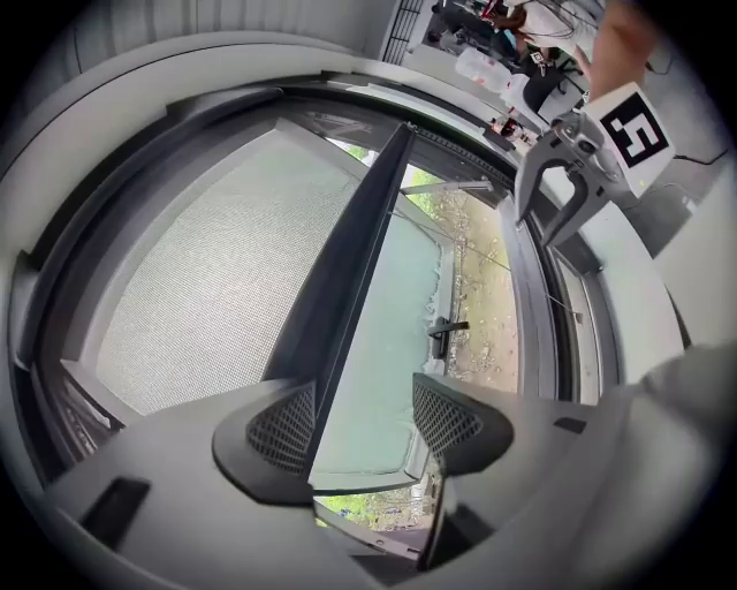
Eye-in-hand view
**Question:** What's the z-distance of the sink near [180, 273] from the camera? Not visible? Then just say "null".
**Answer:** null

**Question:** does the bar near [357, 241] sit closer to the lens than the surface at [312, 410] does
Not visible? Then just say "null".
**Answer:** nope

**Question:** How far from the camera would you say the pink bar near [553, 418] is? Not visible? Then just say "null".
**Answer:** null

